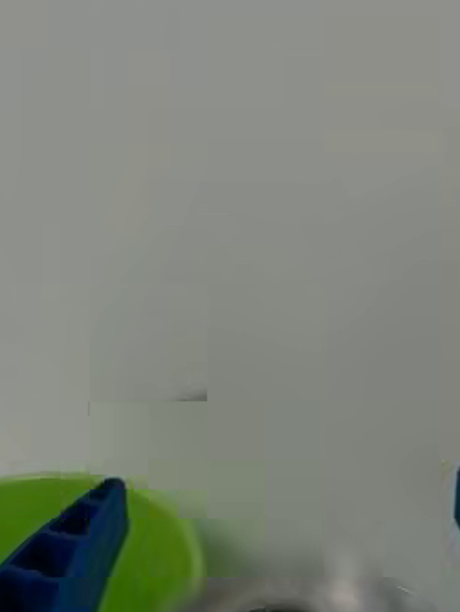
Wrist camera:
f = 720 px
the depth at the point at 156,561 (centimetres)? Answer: Approximately 32.7 cm.
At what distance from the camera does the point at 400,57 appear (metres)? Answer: Estimated at 0.200 m.
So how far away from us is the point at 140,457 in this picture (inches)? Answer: The point at 140,457 sits about 14.3 in away.
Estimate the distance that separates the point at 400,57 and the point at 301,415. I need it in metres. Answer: Approximately 0.136 m.
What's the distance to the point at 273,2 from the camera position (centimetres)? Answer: Its depth is about 22.4 cm.
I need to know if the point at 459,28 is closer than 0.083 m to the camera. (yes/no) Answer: no
